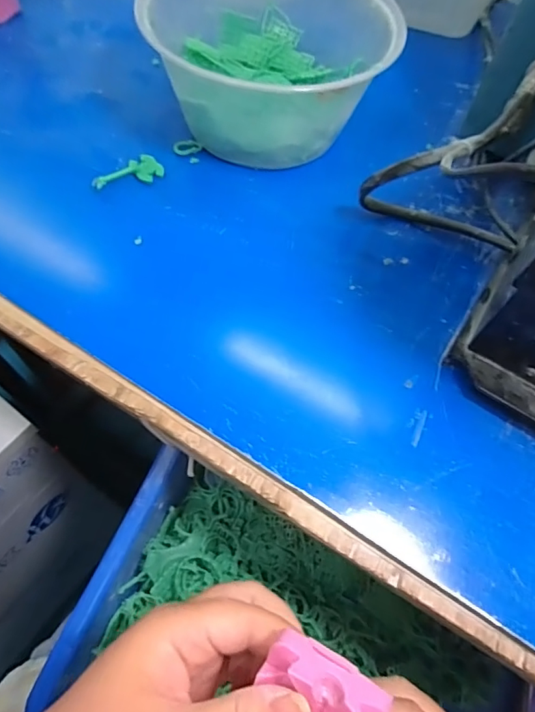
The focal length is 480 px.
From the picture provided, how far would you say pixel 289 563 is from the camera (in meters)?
0.331

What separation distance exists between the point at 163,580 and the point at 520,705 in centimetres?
24.4

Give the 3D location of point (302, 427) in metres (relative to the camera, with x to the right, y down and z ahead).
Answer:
(0.018, 0.038, 0.252)

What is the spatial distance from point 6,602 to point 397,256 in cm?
61.8

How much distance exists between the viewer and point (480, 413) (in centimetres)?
26.1

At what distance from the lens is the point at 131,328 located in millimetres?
274

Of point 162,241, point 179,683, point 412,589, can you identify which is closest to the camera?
point 179,683

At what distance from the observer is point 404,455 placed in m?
0.248

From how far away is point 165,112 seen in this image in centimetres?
36.0

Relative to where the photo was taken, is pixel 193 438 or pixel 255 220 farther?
pixel 255 220

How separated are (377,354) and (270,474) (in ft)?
0.308

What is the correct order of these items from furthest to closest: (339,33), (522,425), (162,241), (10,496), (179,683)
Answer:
(10,496), (339,33), (162,241), (522,425), (179,683)

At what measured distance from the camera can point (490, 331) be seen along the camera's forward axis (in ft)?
0.808

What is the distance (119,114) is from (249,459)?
0.284 m

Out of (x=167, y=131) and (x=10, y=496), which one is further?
(x=10, y=496)

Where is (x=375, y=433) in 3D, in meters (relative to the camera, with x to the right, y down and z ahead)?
(0.057, 0.041, 0.252)

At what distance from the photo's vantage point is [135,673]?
0.179 m

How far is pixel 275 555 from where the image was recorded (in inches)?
13.13

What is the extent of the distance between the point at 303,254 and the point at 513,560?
0.665ft

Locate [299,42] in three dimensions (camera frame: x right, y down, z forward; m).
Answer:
(0.025, -0.246, 0.370)

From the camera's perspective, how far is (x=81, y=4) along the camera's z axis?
0.428 meters

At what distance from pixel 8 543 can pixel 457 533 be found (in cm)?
46.7

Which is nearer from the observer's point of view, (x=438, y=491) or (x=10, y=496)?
(x=438, y=491)
